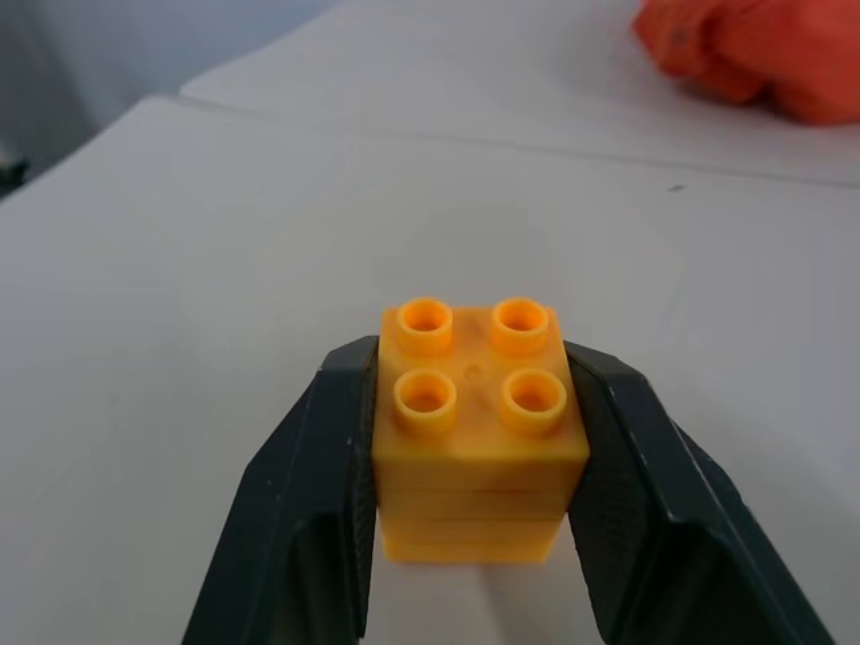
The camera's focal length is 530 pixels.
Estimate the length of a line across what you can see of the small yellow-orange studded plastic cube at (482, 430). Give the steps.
Real span ≈ 4.3 cm
Edge pixels: (482, 308), (482, 562)
Span in pixels = 562 - 308 = 254 px
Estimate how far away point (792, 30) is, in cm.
21.2
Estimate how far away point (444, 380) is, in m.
0.076
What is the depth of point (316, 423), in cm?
6.8
